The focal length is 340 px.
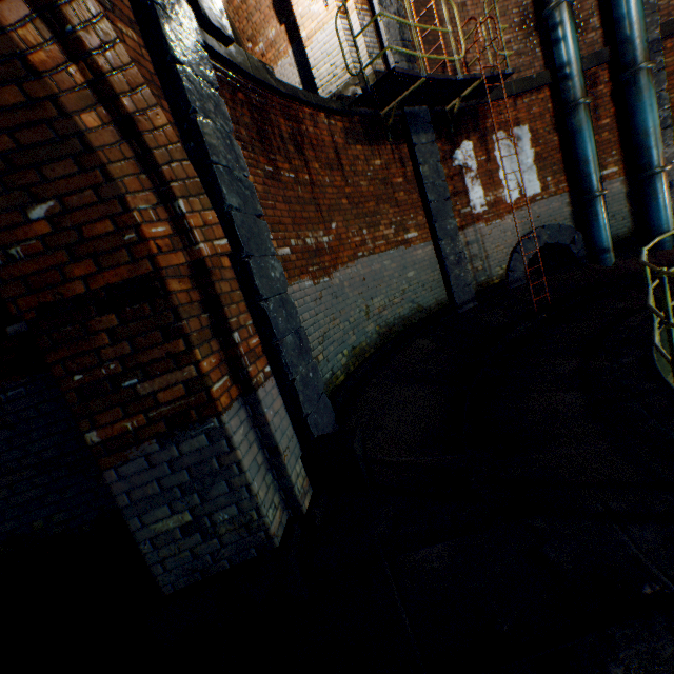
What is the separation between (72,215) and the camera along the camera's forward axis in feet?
6.23

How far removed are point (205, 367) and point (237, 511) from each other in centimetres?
106

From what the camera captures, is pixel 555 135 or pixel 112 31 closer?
pixel 112 31

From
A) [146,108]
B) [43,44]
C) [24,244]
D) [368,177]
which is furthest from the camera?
[368,177]

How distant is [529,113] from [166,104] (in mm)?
8520

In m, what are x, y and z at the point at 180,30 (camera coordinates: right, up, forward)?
(-1.29, 2.53, 2.78)

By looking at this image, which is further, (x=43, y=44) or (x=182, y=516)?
(x=182, y=516)

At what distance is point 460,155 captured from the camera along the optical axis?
7586 millimetres

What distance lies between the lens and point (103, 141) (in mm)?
1857

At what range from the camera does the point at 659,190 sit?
753cm

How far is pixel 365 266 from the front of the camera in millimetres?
5859

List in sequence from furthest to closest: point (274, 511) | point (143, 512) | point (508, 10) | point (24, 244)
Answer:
point (508, 10), point (274, 511), point (143, 512), point (24, 244)

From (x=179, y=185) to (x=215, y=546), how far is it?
2.50 meters

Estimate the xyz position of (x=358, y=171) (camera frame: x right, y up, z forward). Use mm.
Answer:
(386, 2967, 6027)

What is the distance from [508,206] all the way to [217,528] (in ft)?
28.8

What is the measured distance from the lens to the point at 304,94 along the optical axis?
5.02 metres

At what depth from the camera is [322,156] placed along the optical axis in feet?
17.5

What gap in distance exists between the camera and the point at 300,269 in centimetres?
430

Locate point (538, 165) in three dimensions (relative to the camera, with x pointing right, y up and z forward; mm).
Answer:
(4830, 4098, 8070)

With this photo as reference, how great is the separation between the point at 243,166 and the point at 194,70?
0.79m

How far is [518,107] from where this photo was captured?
782cm

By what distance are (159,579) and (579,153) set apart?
409 inches

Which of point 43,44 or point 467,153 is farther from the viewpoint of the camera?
point 467,153
